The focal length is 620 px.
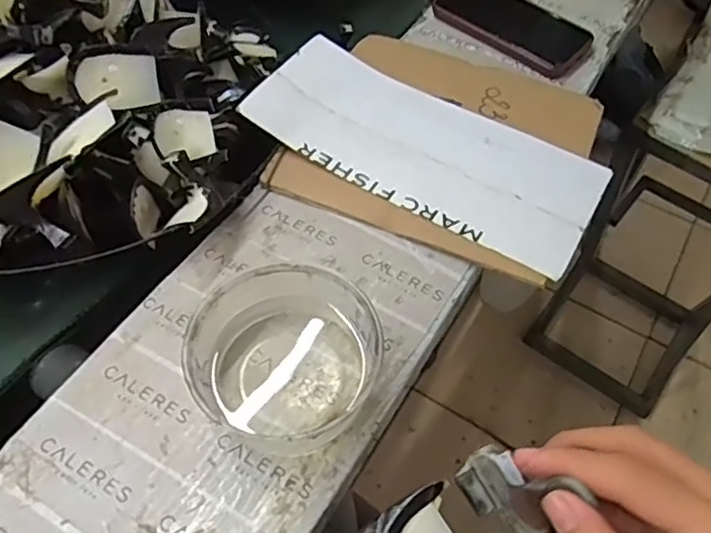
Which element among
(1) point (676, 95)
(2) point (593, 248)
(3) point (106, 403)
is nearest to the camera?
(3) point (106, 403)

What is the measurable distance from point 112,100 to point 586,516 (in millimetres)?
410

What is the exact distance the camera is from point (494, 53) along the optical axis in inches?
24.42

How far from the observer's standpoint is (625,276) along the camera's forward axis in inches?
56.00

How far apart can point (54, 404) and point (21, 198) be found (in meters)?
0.139

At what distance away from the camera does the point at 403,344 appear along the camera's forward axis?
44.6 centimetres

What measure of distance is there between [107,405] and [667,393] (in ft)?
3.976

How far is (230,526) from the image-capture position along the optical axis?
380 millimetres

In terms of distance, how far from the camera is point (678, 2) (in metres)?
1.740

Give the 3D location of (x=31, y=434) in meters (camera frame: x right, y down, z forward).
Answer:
(-0.208, 0.108, 0.413)

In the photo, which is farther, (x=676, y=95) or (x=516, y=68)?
(x=676, y=95)

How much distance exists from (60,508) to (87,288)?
0.174m

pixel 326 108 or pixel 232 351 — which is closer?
pixel 232 351

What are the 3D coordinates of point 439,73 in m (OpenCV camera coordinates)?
(0.081, -0.186, 0.589)

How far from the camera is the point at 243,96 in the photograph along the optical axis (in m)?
0.549

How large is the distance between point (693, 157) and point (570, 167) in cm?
40.1

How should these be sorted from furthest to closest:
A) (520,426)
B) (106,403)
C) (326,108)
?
(520,426) → (326,108) → (106,403)

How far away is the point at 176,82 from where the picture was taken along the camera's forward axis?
50.8 centimetres

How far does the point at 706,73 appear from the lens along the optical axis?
2.850 feet

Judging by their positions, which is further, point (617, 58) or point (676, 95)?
point (617, 58)

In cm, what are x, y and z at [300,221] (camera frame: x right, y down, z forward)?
(-4.4, -3.7, 50.7)

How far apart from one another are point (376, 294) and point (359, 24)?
1.580ft

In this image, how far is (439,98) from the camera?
1.835 ft
